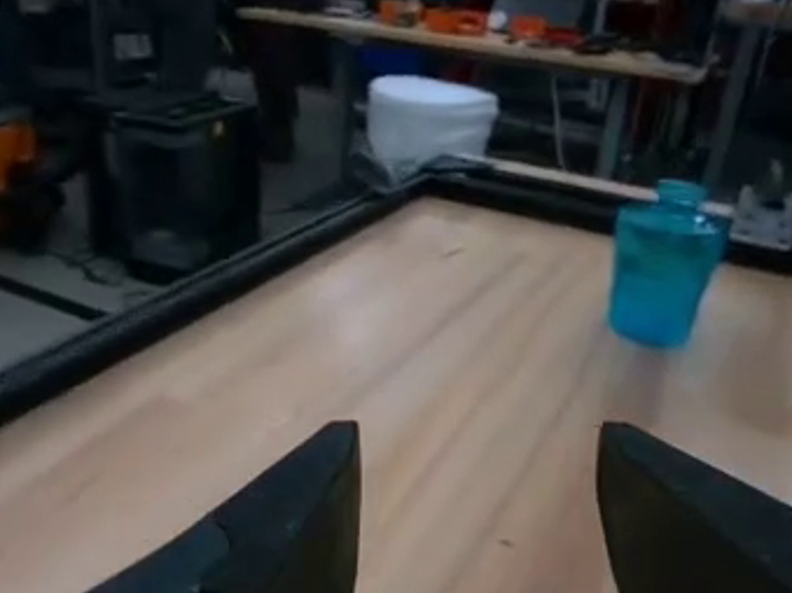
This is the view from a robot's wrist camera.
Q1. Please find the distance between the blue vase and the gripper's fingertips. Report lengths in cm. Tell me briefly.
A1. About 38.5 centimetres from the blue vase.

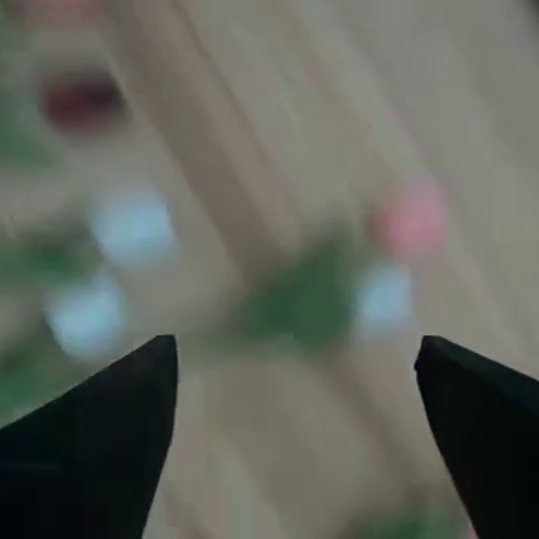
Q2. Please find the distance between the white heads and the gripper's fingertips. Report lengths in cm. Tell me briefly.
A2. About 20.4 centimetres from the white heads.

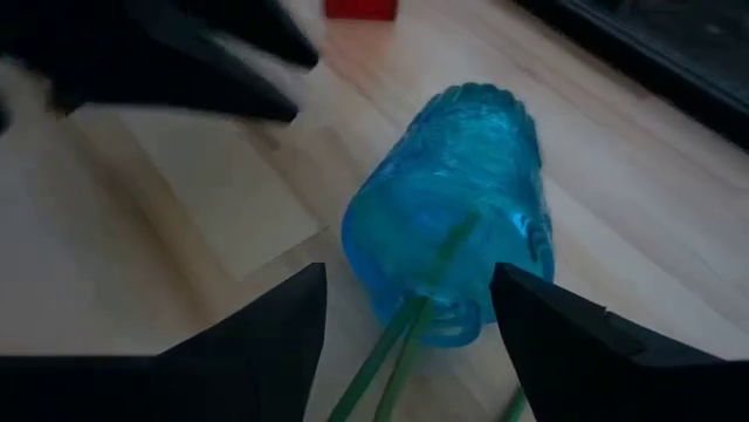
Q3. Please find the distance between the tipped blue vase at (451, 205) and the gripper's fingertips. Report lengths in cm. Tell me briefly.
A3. About 2.4 centimetres from the tipped blue vase at (451, 205).

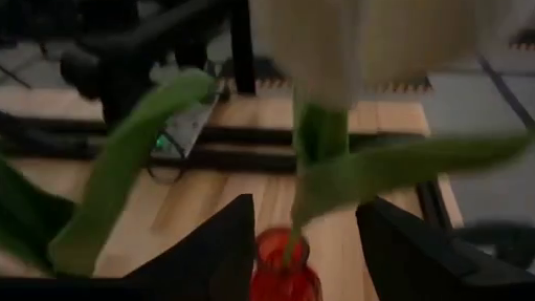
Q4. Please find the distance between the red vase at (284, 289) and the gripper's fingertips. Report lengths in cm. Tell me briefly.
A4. About 14.2 centimetres from the red vase at (284, 289).

